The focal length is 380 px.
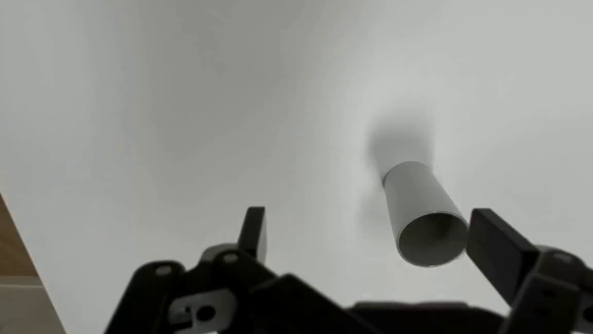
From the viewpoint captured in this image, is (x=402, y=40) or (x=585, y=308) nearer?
(x=585, y=308)

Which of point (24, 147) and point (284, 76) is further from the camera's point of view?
point (24, 147)

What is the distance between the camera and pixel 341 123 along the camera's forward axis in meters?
0.504

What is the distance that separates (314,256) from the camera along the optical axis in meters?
0.626

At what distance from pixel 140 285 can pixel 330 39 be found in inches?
15.79

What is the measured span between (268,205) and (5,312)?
1.650 m

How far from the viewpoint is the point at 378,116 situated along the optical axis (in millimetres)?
496

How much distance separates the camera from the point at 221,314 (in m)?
0.115

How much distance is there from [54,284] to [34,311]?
3.891ft

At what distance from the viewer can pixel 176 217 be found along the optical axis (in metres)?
0.591

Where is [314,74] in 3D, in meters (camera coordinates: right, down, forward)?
(0.023, -0.114, 0.471)

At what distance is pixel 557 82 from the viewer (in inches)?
18.42

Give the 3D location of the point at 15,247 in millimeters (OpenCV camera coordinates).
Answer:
(-1378, 396, 1852)

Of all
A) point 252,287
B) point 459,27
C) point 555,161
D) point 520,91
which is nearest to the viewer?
point 252,287

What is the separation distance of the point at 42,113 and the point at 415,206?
49.3 cm

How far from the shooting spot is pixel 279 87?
48.0 centimetres

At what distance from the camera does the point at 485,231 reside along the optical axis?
0.146 metres

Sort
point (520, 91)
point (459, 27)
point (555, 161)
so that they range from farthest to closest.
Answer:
1. point (555, 161)
2. point (520, 91)
3. point (459, 27)

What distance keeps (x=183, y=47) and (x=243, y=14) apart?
83 mm

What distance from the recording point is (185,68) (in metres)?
0.471

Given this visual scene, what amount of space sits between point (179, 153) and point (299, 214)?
0.200m

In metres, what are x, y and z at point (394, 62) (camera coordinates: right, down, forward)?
(0.118, -0.126, 0.461)

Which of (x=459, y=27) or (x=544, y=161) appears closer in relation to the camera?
(x=459, y=27)
